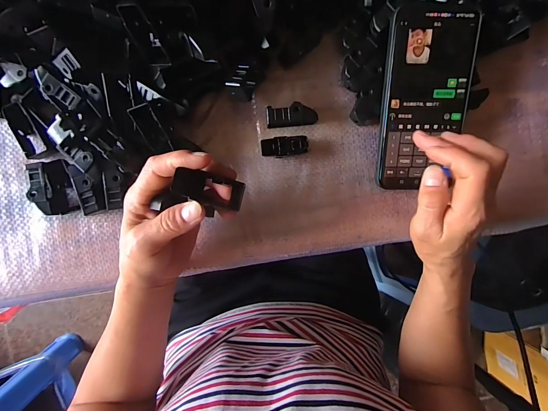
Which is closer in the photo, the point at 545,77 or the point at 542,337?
the point at 545,77

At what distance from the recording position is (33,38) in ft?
0.79

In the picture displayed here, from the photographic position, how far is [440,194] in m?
0.24

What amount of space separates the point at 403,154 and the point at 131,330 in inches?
12.16

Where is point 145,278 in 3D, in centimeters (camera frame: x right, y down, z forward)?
(-10.3, 5.9, 24.1)

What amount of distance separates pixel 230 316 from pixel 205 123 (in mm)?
273

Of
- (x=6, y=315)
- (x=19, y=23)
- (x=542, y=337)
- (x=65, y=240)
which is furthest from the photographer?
(x=542, y=337)

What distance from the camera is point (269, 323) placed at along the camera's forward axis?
0.37 meters

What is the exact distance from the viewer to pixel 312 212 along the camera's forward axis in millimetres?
310

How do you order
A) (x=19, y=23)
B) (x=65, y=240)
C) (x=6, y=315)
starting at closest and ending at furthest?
(x=19, y=23) < (x=65, y=240) < (x=6, y=315)

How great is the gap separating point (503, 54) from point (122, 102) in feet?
1.25

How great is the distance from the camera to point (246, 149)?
308 mm

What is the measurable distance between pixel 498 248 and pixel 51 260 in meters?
0.64

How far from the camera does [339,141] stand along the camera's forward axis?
312 millimetres

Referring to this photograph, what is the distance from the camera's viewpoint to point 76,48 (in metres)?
0.24

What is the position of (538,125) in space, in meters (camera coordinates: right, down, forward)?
(0.278, -0.084, 0.317)

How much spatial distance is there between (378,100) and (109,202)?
0.27m

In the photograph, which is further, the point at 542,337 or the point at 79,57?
the point at 542,337

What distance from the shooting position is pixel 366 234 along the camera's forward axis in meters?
0.32

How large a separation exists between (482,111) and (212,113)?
0.937 feet

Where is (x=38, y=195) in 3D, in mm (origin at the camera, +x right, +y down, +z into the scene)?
(-212, -9, 271)

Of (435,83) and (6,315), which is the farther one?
(6,315)

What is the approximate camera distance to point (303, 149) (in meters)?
0.30
